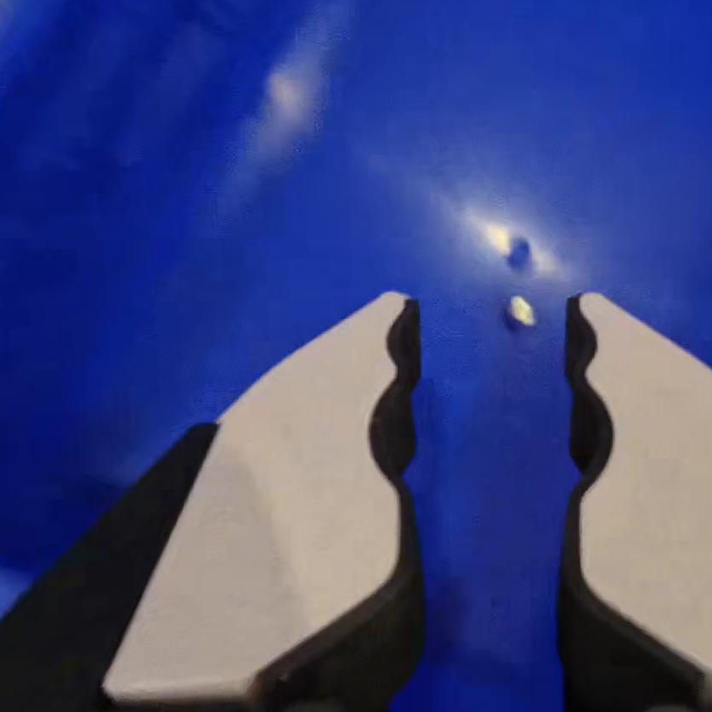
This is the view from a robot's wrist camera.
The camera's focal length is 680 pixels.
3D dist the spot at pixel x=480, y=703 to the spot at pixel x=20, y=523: 14.5 cm
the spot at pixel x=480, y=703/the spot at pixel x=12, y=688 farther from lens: The spot at pixel x=480, y=703
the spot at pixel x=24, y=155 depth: 14.0 cm
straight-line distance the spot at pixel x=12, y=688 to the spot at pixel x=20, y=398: 12.6 cm
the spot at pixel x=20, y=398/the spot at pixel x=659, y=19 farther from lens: The spot at pixel x=659, y=19
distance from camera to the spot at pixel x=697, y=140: 22.1 cm
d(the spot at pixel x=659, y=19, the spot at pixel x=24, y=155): 20.1 cm
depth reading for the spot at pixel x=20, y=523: 20.2 cm
